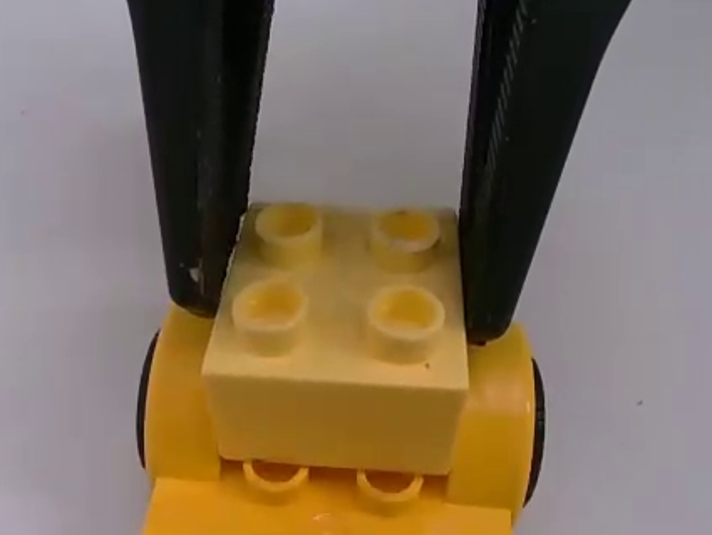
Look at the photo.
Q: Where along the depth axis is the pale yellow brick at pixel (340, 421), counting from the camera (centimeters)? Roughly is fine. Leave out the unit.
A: 9
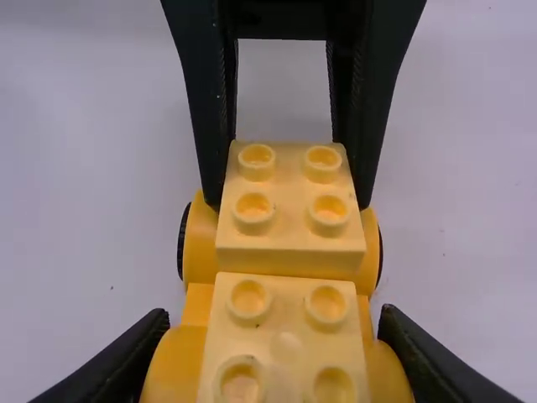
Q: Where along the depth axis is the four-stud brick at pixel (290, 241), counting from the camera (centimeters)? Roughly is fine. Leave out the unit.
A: 7
